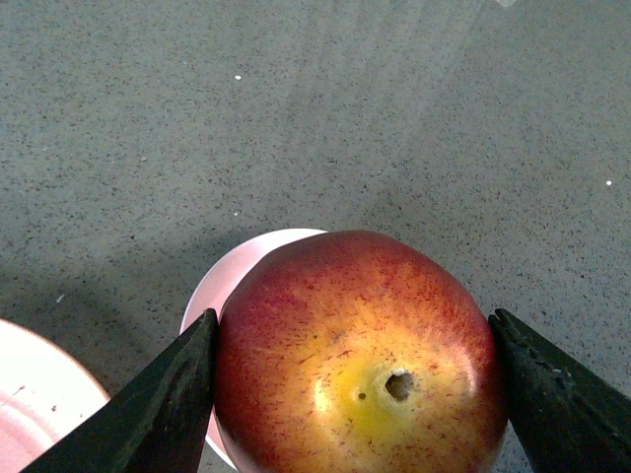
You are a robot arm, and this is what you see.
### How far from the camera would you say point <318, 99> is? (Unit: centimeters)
About 31.7 cm.

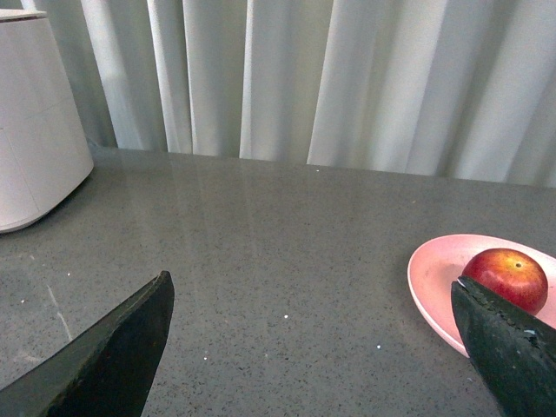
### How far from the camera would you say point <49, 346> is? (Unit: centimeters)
About 36.0 cm.

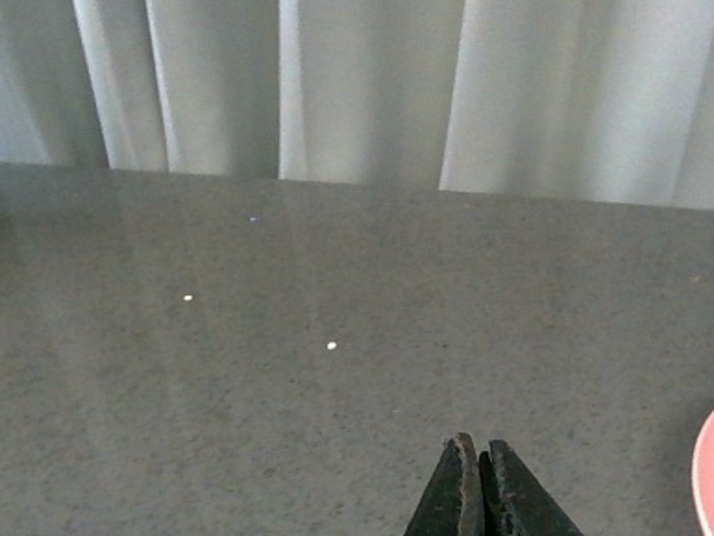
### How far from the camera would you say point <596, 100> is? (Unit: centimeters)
About 61.3 cm.

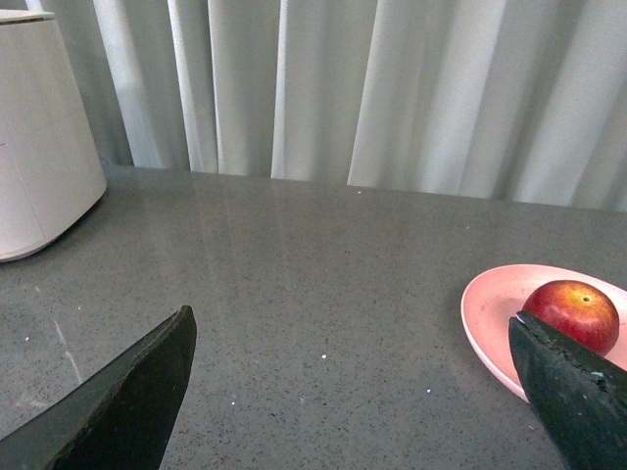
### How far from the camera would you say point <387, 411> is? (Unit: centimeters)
About 34.3 cm.

